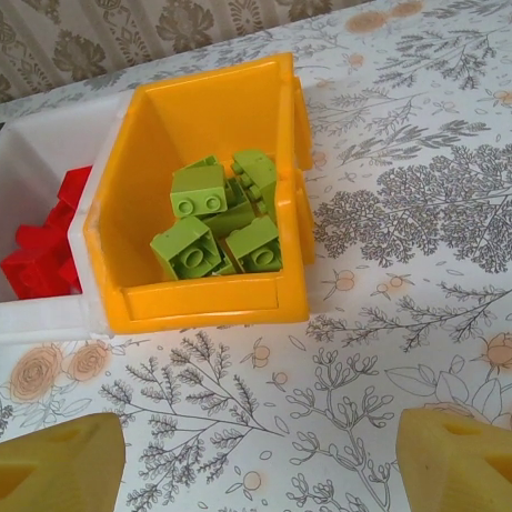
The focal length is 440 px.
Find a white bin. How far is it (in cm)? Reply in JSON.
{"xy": [11, 191], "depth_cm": 33.8}
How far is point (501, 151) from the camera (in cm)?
29.4
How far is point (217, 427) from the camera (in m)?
0.239
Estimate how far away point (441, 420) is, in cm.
8.3
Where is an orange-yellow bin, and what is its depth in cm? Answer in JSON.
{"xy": [223, 111], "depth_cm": 32.0}
